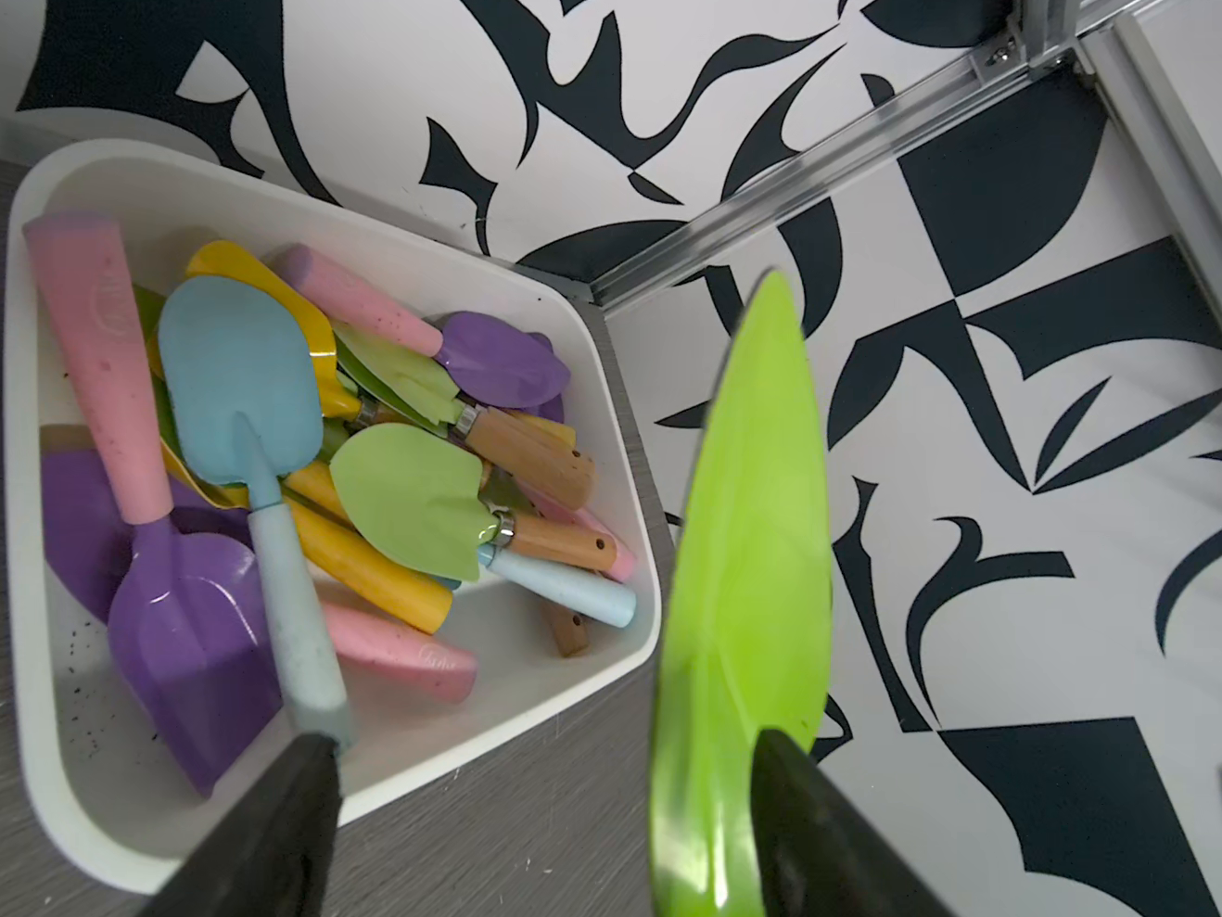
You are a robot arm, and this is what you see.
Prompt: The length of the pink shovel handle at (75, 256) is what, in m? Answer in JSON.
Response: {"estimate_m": 0.103}

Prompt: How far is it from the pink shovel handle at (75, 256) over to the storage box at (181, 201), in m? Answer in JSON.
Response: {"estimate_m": 0.079}

